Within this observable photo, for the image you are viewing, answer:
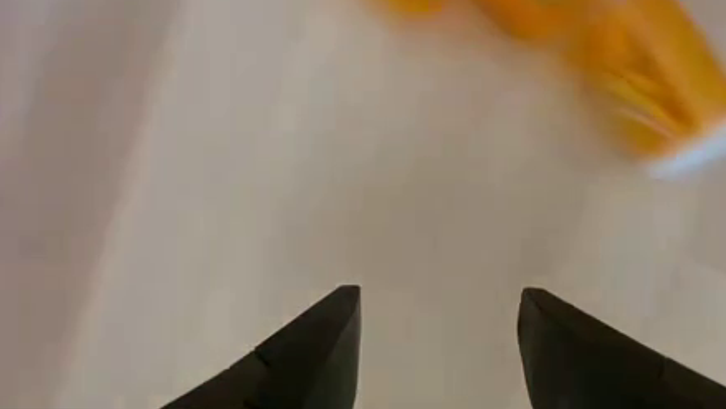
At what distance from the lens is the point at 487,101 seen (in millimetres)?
224

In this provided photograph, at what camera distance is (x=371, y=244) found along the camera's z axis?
0.749 ft

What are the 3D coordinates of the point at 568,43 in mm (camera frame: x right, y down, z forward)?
(86, -67, 223)

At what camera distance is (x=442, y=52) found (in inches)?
8.78

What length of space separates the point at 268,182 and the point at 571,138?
0.130m

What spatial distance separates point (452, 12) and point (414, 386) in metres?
0.160

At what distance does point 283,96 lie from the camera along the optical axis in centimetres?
22.4

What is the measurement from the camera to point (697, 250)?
229 mm

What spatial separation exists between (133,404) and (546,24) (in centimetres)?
23.5

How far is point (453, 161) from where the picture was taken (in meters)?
0.226

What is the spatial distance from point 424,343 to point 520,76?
12.1 cm

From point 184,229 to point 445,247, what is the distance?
110 millimetres

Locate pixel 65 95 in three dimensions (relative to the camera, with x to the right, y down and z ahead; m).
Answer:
(-0.120, -0.044, 0.224)

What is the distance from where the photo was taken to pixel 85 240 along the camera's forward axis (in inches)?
8.97

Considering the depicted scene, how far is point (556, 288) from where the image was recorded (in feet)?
0.754

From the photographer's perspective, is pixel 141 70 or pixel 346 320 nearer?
pixel 346 320

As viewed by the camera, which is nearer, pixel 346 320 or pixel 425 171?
pixel 346 320

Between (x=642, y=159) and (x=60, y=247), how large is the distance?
0.819 ft

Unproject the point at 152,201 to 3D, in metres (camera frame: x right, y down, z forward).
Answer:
(-0.087, -0.001, 0.227)

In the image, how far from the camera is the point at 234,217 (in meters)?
0.227
